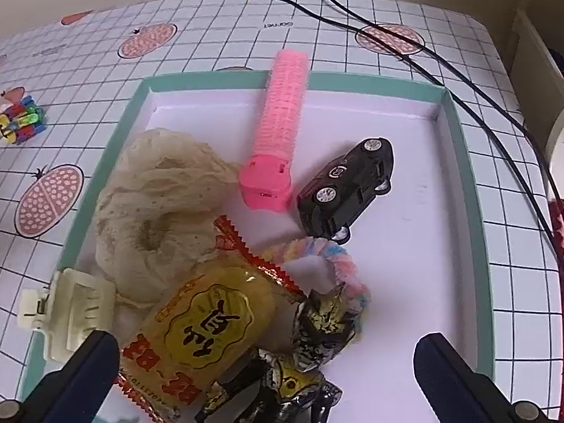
I need the width of the black toy car. Answer in m.
Answer: 0.032 m
Can you tell me which is farther away, the small multicoloured block toy seen at (20, 122) or the black toy car?
Answer: the small multicoloured block toy
distance camera the yellow snack packet
Answer in m.
Answer: 0.145 m
